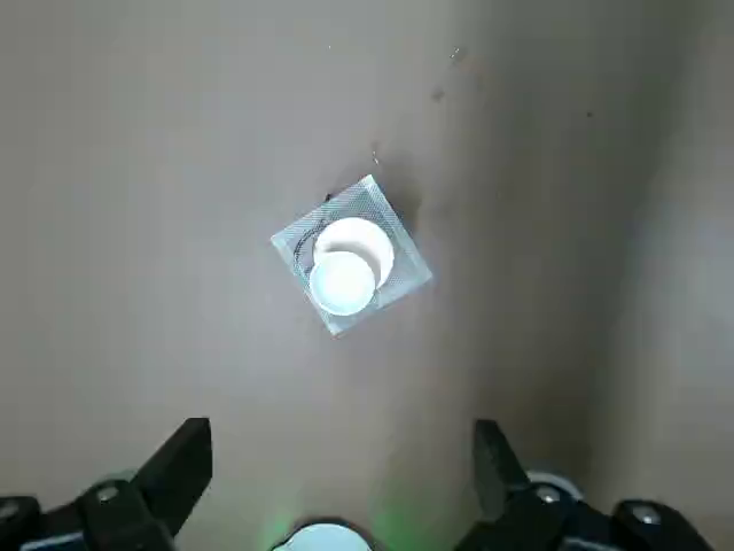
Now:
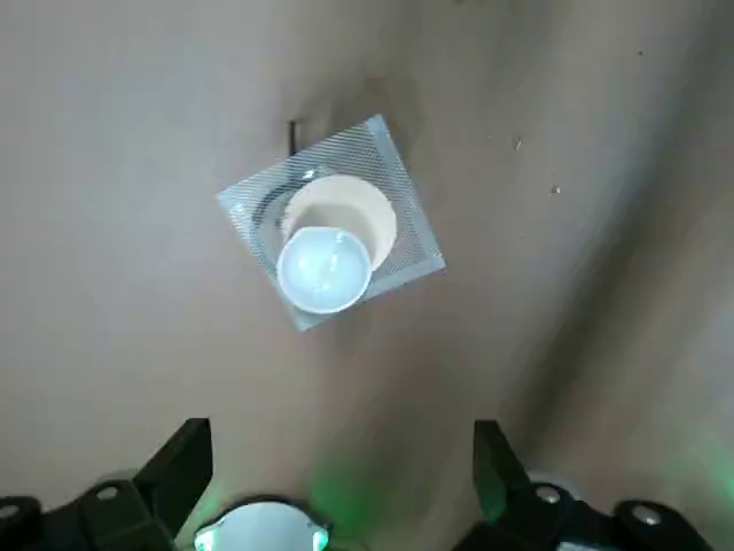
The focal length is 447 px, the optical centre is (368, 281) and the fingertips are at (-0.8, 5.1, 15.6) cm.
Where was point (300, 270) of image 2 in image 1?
[325, 282]
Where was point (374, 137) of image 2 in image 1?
[369, 189]
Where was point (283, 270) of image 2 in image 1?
[314, 283]
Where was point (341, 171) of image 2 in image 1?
[350, 215]
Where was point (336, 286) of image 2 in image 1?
[352, 294]
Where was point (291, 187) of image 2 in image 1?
[318, 229]
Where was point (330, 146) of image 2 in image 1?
[342, 199]
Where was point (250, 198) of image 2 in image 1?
[292, 238]
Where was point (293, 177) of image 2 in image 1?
[319, 222]
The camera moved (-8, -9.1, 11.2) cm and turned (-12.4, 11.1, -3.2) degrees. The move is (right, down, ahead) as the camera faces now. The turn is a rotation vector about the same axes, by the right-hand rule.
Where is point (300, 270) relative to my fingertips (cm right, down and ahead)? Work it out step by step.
Same point in image 1: (325, 282)
Lens distortion: small
Corrected for the turn = (325, 282) rotated by (12.4, -11.1, 3.2) degrees = (235, 176)
Disparity in y = 176 − 270 = -94 px
Pixels from centre = 176 − 281 = -105 px
Depth = (focal length × move down − pixels from centre × move ahead) ÷ disparity = (447 × (-9.1) − (-105) × 11.2) ÷ (-94) = (-4067.7 − (-1176)) ÷ (-94) = -2891.7 ÷ (-94) = 30.8 cm
Right of the camera = (x − centre x) × depth ÷ focal length = (300 − 368) × 30.8 ÷ 447 = -4.7 cm
Down from the camera = (y − centre y) × depth ÷ focal length = (270 − 281) × 30.8 ÷ 447 = -0.8 cm
Offset = (right, down, depth) − fingertips = (-4.7, -0.8, 30.8) − (-0.8, 5.1, 15.6) = (-3.9, -5.9, 15.2) cm
Between the fingers? no
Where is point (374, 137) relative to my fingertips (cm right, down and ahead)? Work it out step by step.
Same point in image 1: (369, 189)
Lens distortion: small
Corrected for the turn = (369, 189) rotated by (12.4, -11.1, 3.2) degrees = (286, 76)
Disparity in x = 286 − 374 = -88 px
Pixels from centre = 286 − 368 = -82 px
Depth = (focal length × move right − pixels from centre × move ahead) ÷ disparity = (447 × (-8) − (-82) × 11.2) ÷ (-88) = (-3576 − (-918.4)) ÷ (-88) = -2657.6 ÷ (-88) = 30.2 cm
Right of the camera = (x − centre x) × depth ÷ focal length = (374 − 368) × 30.2 ÷ 447 = 0.4 cm
Down from the camera = (y − centre y) × depth ÷ focal length = (137 − 281) × 30.2 ÷ 447 = -9.7 cm
Offset = (right, down, depth) − fingertips = (0.4, -9.7, 30.2) − (-0.8, 5.1, 15.6) = (1.2, -14.8, 14.6) cm
Between the fingers? no
